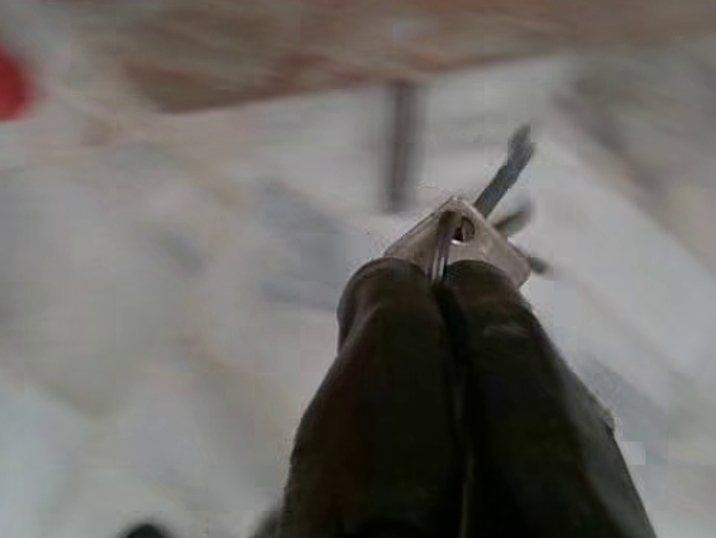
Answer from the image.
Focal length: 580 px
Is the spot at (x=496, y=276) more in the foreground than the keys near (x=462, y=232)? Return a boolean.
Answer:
true
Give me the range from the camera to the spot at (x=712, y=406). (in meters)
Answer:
approx. 0.640 m
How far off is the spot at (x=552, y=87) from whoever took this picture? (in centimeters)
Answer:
approx. 75.2 cm
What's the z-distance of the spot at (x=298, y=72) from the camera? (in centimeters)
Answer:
approx. 42.8 cm
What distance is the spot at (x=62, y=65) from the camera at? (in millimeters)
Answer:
approx. 821 mm
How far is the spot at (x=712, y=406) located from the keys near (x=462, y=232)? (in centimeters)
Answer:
approx. 67.3 cm
